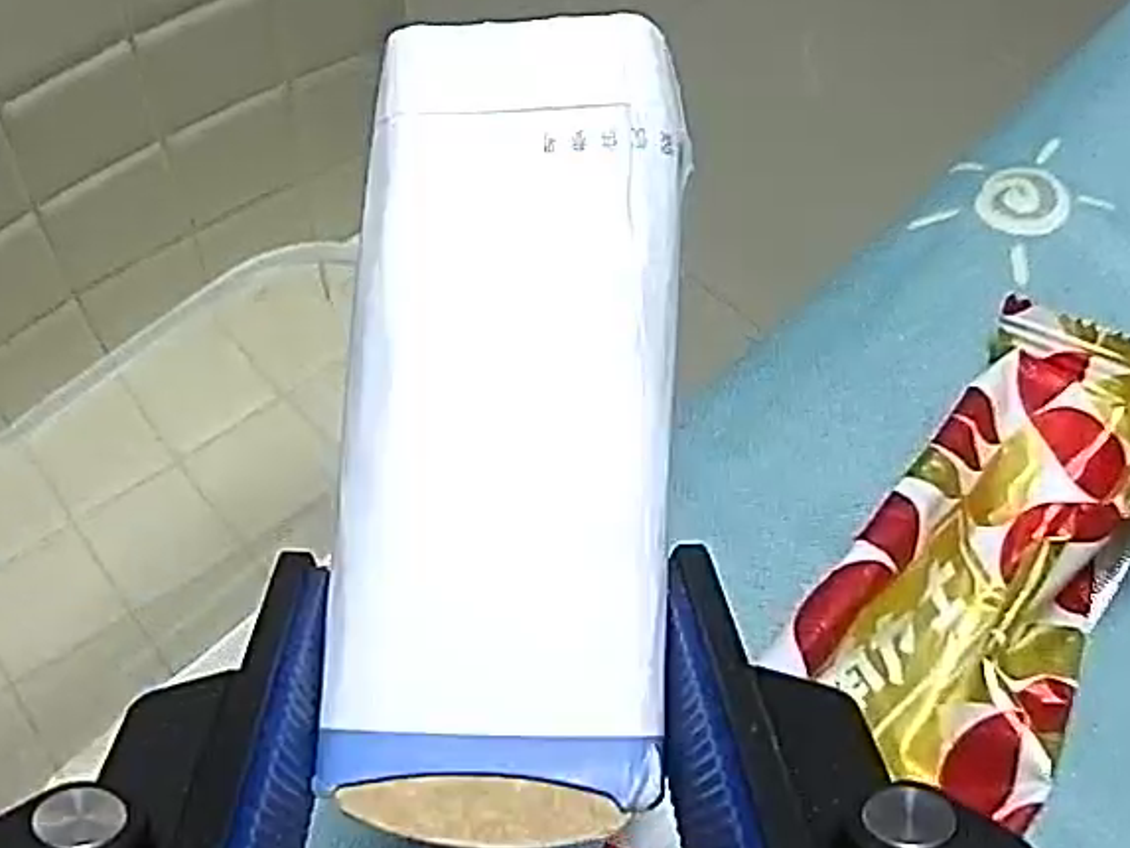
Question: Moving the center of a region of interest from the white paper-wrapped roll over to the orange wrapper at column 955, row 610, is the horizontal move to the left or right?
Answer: Right

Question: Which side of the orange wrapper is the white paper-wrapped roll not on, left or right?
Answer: Right

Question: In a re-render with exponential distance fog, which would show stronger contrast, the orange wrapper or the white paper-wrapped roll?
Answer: The white paper-wrapped roll

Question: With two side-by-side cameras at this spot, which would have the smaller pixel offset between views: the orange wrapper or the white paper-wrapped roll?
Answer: The orange wrapper

